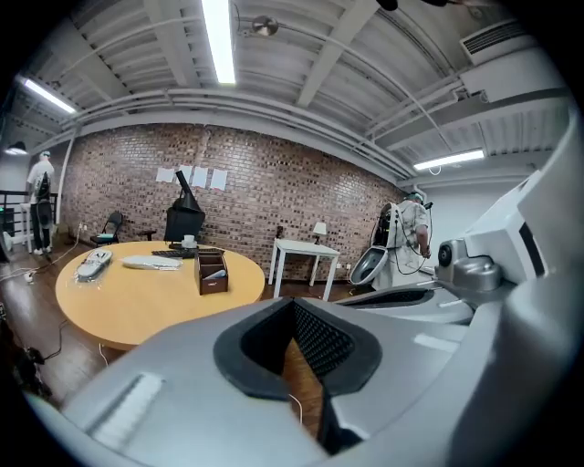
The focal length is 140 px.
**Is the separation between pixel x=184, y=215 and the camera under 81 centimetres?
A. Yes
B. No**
B. No

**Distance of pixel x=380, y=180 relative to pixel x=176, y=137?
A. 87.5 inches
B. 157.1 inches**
B. 157.1 inches

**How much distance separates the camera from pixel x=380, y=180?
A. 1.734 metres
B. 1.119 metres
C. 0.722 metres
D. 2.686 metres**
D. 2.686 metres

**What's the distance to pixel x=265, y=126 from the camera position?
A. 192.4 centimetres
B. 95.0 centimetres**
A. 192.4 centimetres

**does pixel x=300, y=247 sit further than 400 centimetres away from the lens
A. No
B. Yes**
A. No

